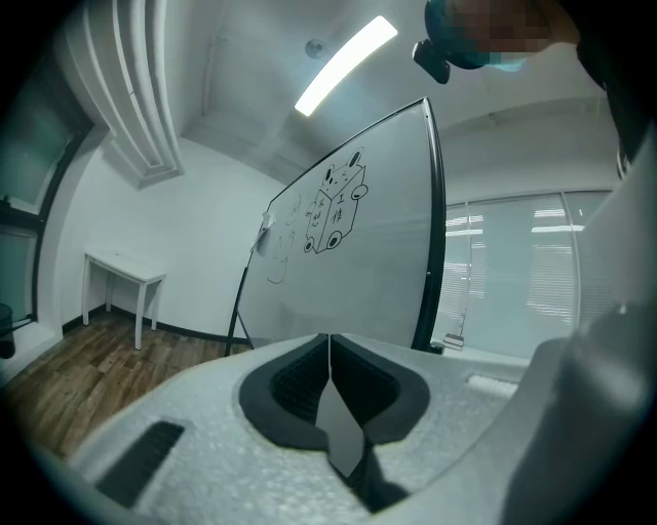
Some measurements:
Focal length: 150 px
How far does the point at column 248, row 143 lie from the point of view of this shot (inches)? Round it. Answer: Approximately 77 in
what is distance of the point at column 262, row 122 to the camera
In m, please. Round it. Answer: Approximately 1.95 m
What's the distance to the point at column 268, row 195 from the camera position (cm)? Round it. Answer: Approximately 212 cm
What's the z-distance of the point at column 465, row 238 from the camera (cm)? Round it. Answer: Approximately 137 cm
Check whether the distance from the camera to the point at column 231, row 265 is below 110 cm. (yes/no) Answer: No
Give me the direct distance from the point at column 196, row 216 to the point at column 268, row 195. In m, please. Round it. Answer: Approximately 1.04 m
